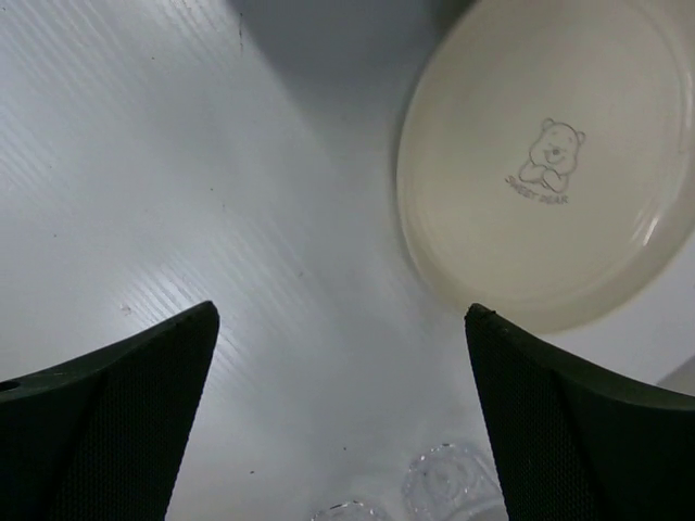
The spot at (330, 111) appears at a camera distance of 0.203 m.
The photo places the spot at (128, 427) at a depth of 0.092 m.
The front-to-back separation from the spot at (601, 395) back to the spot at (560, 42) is 0.149 m.
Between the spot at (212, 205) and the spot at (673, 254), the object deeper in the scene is the spot at (673, 254).
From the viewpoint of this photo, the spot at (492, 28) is 0.206 m away.
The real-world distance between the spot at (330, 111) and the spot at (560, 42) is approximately 0.128 m.
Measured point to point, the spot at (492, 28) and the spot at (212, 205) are 0.161 m apart.
